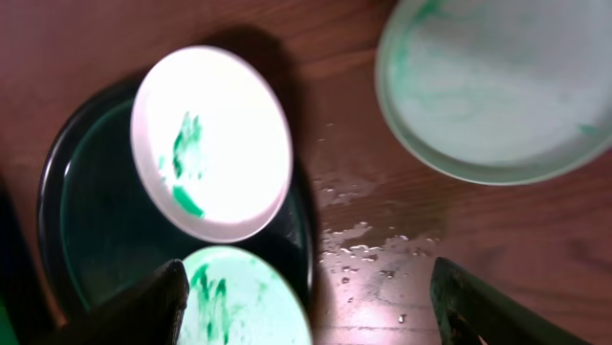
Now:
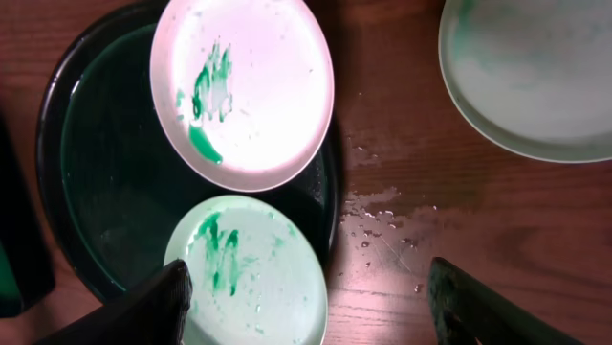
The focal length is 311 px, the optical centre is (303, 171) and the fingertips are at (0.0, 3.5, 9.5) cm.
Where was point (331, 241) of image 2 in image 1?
[310, 282]
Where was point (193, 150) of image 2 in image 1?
[178, 208]
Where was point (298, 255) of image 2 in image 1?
[282, 298]
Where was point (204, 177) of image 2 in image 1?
[189, 232]
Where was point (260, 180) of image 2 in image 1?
[239, 229]
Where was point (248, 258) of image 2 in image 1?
[236, 305]
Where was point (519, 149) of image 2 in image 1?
[469, 176]
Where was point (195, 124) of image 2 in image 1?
[177, 183]
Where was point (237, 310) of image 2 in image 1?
out of view
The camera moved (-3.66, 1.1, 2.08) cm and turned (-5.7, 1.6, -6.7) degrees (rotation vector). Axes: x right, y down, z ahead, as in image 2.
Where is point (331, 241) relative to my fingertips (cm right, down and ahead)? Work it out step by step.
Match in image 1: (310, 282)
Lens distortion: small
Without the rotation = (310, 282) rotated by (5.7, -1.6, 6.7) degrees = (290, 248)
Disparity in x = 290 - 331 = -41 px
Pixels from centre = 290 - 303 = -13 px
Depth = (focal length · move right - pixels from centre · move ahead) / disparity = (311 · (-3.66) - (-13) · 2.08) / (-41) = (-1138.26 - (-27.04)) / (-41) = -1111.22 / (-41) = 27.1 cm
Right of the camera = (x - centre x) · depth / focal length = (331 - 303) · 27.1 / 311 = 2.4 cm
Down from the camera = (y - centre y) · depth / focal length = (241 - 171) · 27.1 / 311 = 6.1 cm
From the fingertips = (right, down, depth) - fingertips = (2.4, 6.1, 27.1) - (0.0, 3.5, 9.5) = (2.4, 2.6, 17.6) cm
Between the fingers? no
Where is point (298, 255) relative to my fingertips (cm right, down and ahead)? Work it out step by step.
Match in image 1: (282, 298)
Lens distortion: small
Without the rotation = (282, 298) rotated by (5.7, -1.6, 6.7) degrees = (262, 260)
Disparity in x = 262 - 298 = -36 px
Pixels from centre = 262 - 303 = -41 px
Depth = (focal length · move right - pixels from centre · move ahead) / disparity = (311 · (-3.66) - (-41) · 2.08) / (-36) = (-1138.26 - (-85.28)) / (-36) = -1052.98 / (-36) = 29.2 cm
Right of the camera = (x - centre x) · depth / focal length = (298 - 303) · 29.2 / 311 = -0.5 cm
Down from the camera = (y - centre y) · depth / focal length = (255 - 171) · 29.2 / 311 = 7.9 cm
From the fingertips = (right, down, depth) - fingertips = (-0.5, 7.9, 29.2) - (0.0, 3.5, 9.5) = (-0.5, 4.4, 19.7) cm
Between the fingers? no
